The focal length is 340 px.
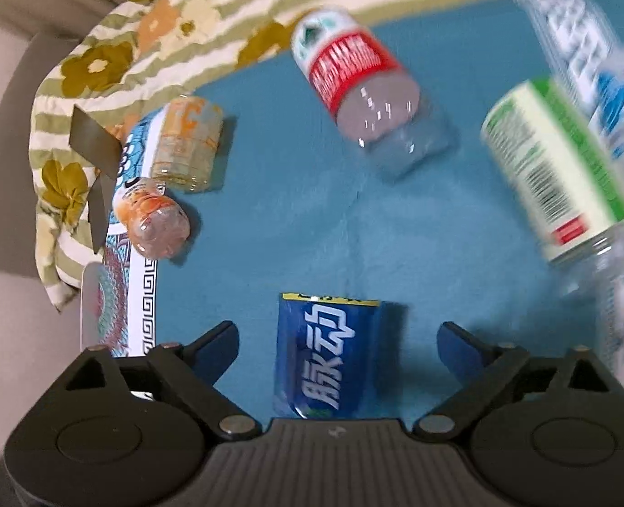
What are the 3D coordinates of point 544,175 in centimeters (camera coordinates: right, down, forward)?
(10.6, -3.6, 12.7)

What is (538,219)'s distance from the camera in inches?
5.41

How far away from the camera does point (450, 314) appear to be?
0.193 meters

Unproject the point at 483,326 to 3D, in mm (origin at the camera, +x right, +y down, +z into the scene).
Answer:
(102, 44, 181)

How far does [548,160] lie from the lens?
0.124 m

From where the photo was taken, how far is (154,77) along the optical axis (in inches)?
30.70

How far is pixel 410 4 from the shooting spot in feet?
1.418

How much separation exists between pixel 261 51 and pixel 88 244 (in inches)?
27.23

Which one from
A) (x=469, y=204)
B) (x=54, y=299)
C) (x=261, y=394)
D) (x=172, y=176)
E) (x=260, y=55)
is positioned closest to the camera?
(x=469, y=204)

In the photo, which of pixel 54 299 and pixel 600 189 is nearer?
pixel 600 189

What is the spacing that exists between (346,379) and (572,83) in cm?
24.5

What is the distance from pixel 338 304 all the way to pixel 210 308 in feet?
0.546

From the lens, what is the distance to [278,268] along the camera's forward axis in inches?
10.28

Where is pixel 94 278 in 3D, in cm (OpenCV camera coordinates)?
(-28.8, 3.3, 38.1)

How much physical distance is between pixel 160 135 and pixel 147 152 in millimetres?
134

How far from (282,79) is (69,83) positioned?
1.114 m

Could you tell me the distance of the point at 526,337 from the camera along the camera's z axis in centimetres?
16.6

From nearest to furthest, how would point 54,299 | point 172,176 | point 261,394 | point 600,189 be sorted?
point 600,189, point 261,394, point 172,176, point 54,299

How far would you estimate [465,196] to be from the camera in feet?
0.644

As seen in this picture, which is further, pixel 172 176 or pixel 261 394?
pixel 172 176

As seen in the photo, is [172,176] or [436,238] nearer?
[436,238]

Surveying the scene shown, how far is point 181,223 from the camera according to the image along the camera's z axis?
0.297 metres

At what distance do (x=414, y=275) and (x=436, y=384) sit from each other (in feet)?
0.233
